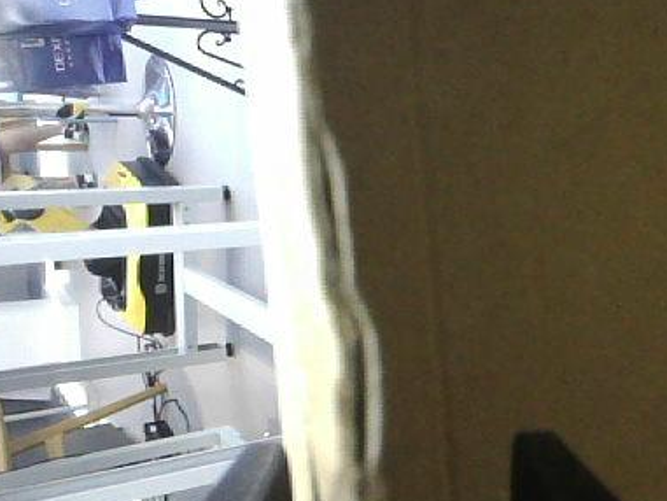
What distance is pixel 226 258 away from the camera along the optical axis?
308.0cm

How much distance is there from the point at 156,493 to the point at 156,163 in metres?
1.815

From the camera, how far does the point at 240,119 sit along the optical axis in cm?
294.1

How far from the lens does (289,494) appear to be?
11.2cm

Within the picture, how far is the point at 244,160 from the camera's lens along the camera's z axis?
295.9cm

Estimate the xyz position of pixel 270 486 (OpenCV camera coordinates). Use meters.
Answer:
(-0.007, 0.028, 0.103)

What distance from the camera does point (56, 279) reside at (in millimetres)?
4389

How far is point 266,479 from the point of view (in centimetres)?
10.3

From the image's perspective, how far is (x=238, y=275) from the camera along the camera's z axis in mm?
2981

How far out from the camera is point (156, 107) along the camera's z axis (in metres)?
3.594

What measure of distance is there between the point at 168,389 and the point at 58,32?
1.933 metres

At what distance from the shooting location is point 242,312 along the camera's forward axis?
2772mm

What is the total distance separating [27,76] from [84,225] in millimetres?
1334

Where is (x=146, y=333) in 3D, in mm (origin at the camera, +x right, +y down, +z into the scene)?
(-756, 339, 3568)

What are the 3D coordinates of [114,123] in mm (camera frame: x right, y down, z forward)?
(-947, -551, 3870)

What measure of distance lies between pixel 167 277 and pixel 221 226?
4.612ft
